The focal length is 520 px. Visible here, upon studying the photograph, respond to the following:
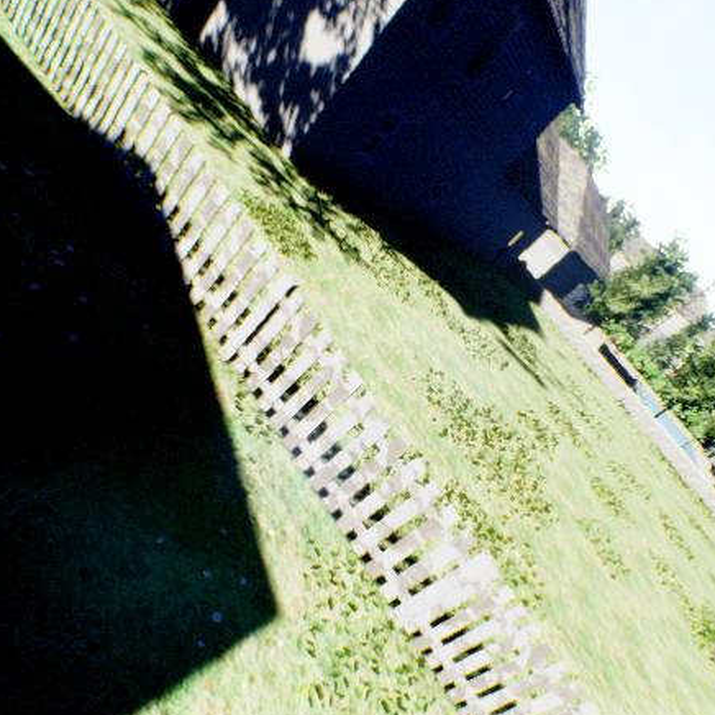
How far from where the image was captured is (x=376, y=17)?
1264 cm

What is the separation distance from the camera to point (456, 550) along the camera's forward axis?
15.8 feet

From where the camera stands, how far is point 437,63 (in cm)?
1435

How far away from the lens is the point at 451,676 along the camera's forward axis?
483cm

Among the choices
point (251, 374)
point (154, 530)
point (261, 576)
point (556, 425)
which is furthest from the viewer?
point (556, 425)

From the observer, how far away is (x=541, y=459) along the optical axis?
12.2m

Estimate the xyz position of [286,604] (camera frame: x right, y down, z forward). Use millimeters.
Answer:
(-619, 2180, 4444)

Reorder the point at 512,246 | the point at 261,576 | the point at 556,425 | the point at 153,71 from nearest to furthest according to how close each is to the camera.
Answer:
the point at 261,576 → the point at 153,71 → the point at 556,425 → the point at 512,246

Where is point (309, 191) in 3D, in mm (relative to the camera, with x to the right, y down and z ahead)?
(-1139, -3994, 13496)

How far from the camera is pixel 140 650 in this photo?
11.2 feet

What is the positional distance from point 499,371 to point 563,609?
312 inches

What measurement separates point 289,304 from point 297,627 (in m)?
3.25

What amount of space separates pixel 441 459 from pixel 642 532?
373 inches

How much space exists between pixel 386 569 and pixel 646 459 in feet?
71.5

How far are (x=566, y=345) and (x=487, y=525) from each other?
77.1 ft

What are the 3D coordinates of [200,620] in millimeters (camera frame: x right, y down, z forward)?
(-1172, 1996, 3841)

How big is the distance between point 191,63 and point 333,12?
361 cm

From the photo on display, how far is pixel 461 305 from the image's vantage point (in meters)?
17.0

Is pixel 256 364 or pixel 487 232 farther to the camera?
pixel 487 232

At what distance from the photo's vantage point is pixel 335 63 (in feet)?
43.3

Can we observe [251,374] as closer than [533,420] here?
Yes

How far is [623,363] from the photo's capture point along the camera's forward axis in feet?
169

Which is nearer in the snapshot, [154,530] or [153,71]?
[154,530]
